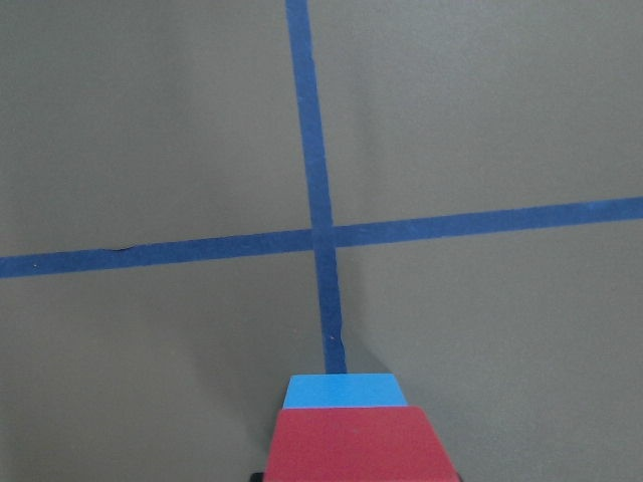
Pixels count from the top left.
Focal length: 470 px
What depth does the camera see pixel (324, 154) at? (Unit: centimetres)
21.9 centimetres
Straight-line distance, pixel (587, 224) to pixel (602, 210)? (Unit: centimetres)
1.0 centimetres
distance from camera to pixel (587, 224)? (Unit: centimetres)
21.8 centimetres
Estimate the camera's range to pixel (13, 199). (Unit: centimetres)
22.1 centimetres
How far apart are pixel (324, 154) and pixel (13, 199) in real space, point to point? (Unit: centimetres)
14.9 centimetres
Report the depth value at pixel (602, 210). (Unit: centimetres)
21.7 centimetres
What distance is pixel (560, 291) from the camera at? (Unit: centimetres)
21.9 centimetres
